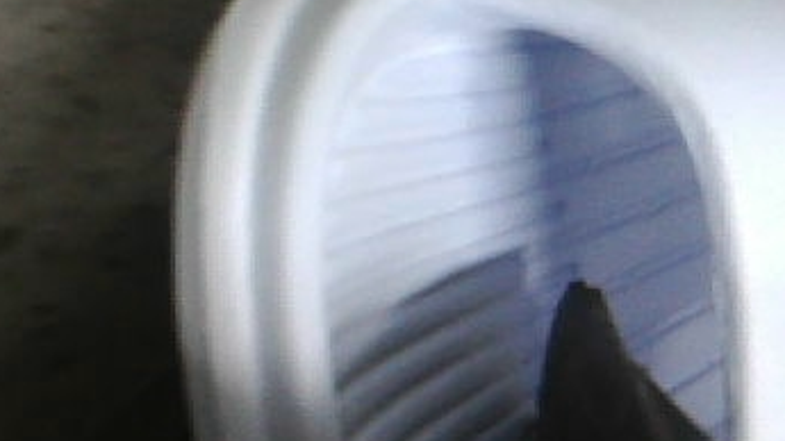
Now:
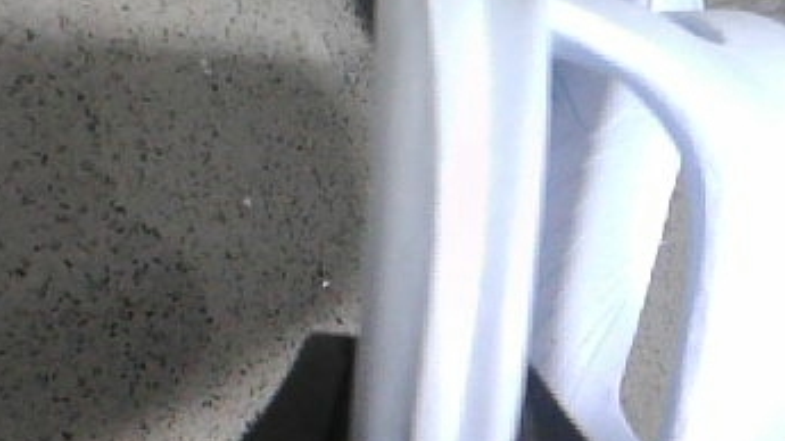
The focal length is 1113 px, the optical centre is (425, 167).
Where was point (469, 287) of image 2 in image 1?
moved
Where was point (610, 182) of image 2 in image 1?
out of view
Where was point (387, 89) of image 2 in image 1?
moved
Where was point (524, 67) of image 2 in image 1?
moved
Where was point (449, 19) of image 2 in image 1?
moved
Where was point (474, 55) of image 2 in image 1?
moved
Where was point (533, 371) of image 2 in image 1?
moved
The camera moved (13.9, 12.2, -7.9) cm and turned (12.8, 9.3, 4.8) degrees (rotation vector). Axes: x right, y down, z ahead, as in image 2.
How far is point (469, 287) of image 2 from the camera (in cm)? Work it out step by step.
Same point in image 1: it moved, so can't triangulate
Depth by eye ≈ 9.8 cm
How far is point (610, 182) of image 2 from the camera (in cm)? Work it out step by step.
Same point in image 1: out of view, so can't triangulate
Depth by eye ≈ 20.7 cm
